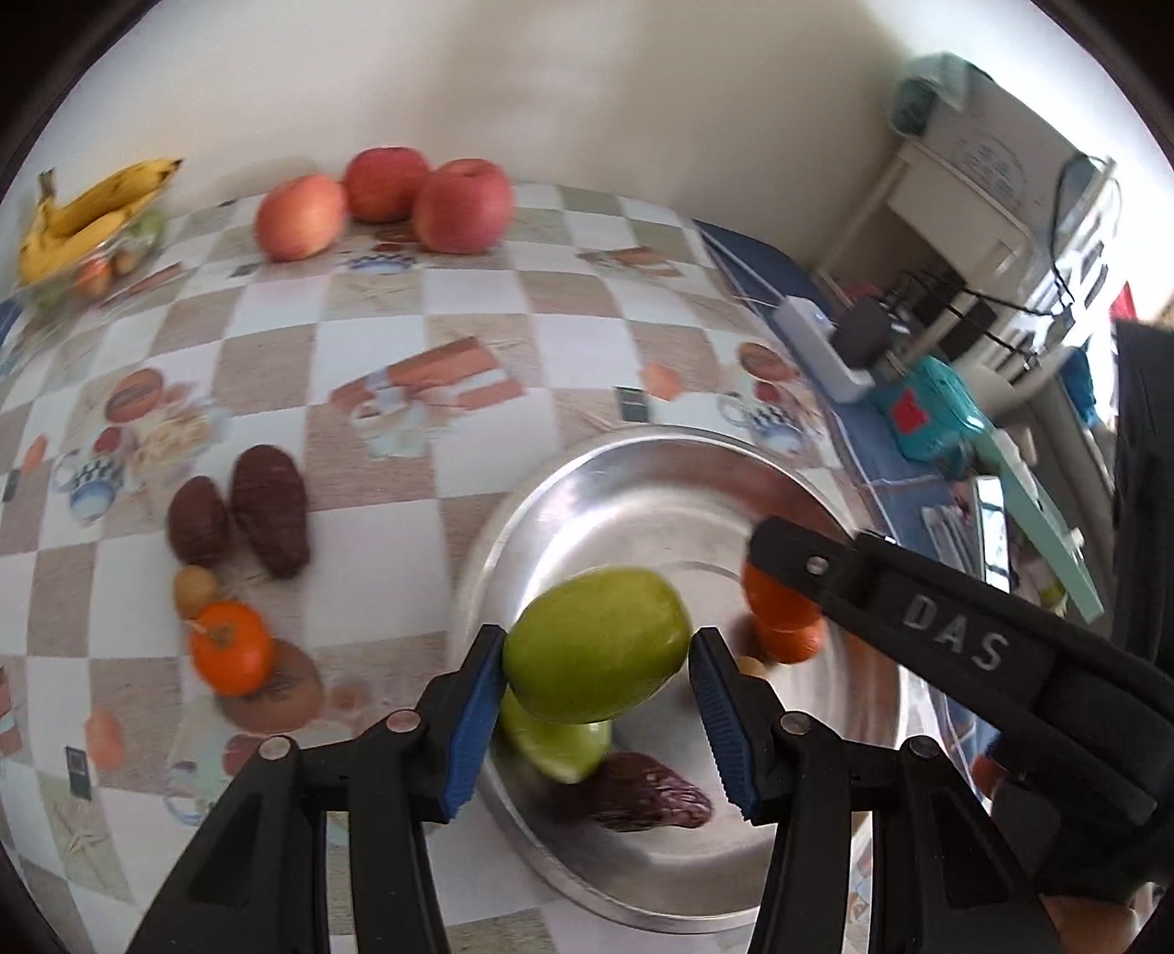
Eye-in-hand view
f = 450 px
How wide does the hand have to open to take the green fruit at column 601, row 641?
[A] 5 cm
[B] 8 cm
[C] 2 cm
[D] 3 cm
A
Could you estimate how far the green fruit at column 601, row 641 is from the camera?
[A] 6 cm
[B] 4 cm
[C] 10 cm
C
